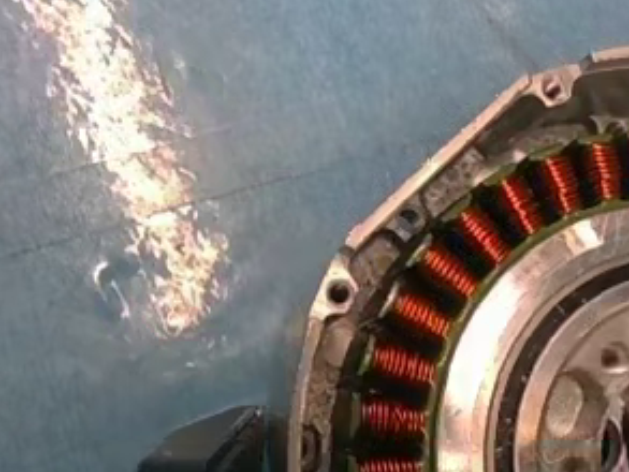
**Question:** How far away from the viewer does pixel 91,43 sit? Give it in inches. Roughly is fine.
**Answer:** 5 in.

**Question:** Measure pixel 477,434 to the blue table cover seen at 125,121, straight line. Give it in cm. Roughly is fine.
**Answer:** 6 cm.

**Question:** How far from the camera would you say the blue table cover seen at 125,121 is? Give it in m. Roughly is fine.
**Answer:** 0.12 m.

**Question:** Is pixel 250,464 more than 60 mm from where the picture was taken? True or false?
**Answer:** True.

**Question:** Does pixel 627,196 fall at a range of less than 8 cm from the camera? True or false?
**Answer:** False.

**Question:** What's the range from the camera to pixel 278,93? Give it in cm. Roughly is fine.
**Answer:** 12 cm.

